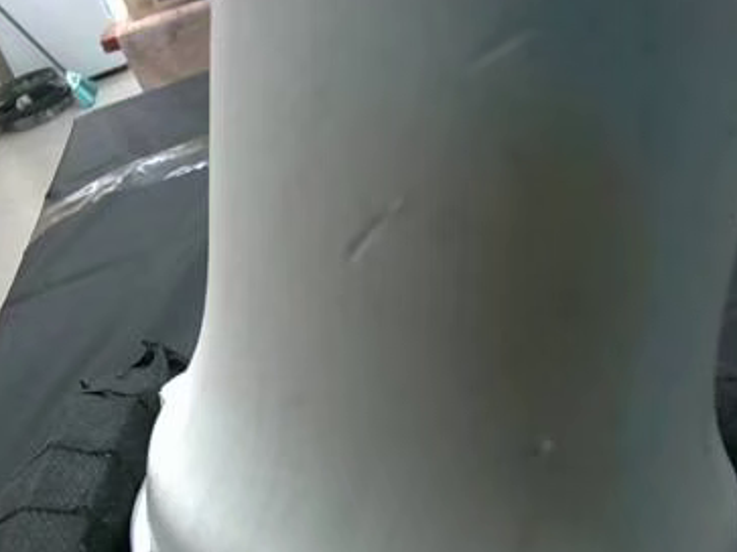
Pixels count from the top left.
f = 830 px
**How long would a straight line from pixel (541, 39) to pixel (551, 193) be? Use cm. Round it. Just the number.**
1

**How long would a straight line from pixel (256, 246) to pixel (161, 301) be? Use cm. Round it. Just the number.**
40

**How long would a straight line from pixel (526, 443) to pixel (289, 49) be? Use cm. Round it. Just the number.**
3

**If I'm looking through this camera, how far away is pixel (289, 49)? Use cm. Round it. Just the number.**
5

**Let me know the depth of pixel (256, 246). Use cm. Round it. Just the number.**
6

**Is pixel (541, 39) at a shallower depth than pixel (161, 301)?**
yes

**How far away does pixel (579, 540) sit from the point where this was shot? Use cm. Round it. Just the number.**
6

